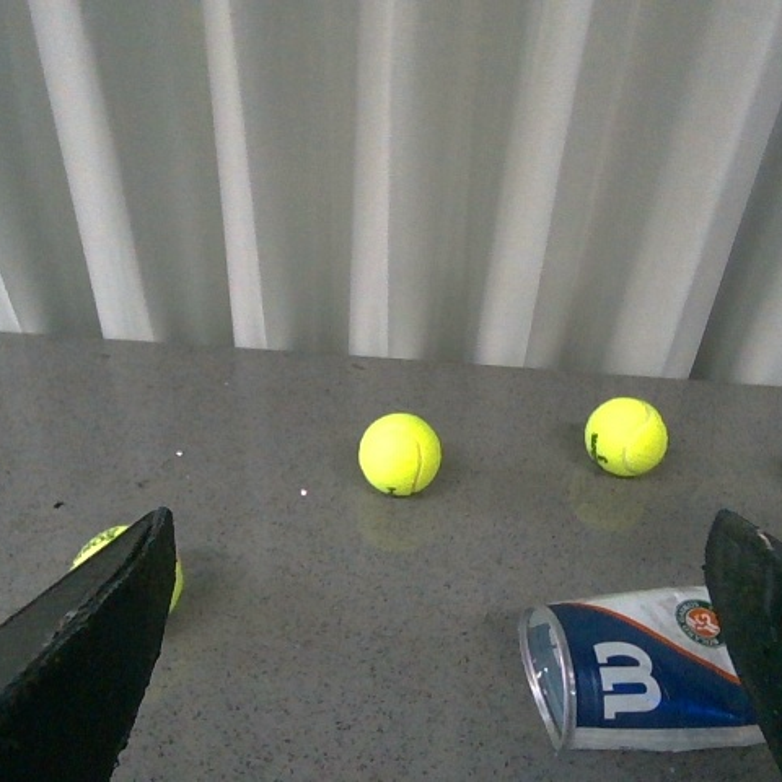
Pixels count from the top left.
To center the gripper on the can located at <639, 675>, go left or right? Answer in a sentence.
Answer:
Relative to the end effector, the can located at <639, 675> falls on the right.
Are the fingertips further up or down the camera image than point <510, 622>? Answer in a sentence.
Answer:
The fingertips are further up in the camera image.
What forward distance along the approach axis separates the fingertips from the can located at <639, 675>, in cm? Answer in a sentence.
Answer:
Along the gripper's pointing direction, the can located at <639, 675> lies ahead of the fingertips by 14.3 cm.
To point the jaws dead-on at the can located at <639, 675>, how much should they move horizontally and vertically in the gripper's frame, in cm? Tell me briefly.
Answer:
It's 13.0 cm right and 22.4 cm down.
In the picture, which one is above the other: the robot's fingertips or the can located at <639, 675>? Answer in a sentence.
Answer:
In the picture, the robot's fingertips are above the can located at <639, 675>.
